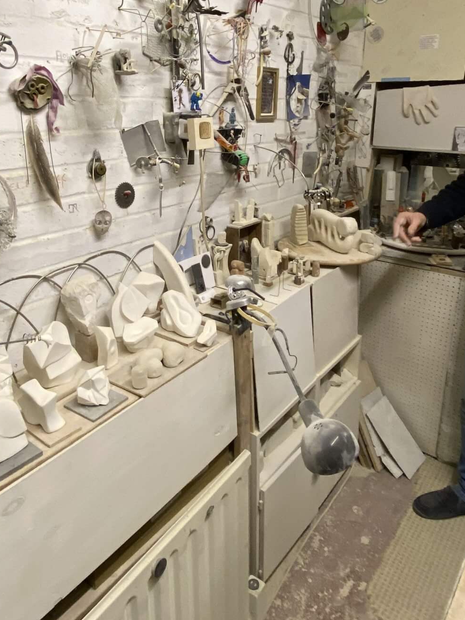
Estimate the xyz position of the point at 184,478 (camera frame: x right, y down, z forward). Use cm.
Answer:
(-11, 35, 115)

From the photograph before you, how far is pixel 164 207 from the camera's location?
1386 mm

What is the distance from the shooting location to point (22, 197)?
1027 millimetres

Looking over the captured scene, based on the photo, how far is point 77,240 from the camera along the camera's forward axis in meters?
1.17

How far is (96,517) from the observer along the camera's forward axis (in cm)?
94

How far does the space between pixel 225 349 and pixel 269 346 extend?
247 mm

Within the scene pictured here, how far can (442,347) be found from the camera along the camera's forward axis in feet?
6.97

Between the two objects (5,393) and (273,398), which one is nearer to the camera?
(5,393)

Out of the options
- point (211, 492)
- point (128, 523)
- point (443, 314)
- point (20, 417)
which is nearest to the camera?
point (20, 417)

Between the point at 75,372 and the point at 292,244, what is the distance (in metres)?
1.11

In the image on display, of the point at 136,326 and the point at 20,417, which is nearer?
the point at 20,417

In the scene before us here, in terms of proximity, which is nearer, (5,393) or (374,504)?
(5,393)

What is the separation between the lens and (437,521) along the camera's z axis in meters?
2.05

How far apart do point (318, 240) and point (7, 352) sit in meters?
1.23

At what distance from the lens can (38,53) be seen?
0.97 m

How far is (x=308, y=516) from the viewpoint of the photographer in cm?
188

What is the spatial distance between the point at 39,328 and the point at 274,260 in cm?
78

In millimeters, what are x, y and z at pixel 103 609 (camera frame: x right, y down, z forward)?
(-229, 516, 966)

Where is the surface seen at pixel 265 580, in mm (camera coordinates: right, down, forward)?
(95, 803, 1668)

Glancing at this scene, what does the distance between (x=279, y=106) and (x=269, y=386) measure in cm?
105

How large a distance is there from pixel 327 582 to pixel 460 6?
2273 mm

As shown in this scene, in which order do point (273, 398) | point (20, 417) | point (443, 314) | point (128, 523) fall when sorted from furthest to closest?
1. point (443, 314)
2. point (273, 398)
3. point (128, 523)
4. point (20, 417)

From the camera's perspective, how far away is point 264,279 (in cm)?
159
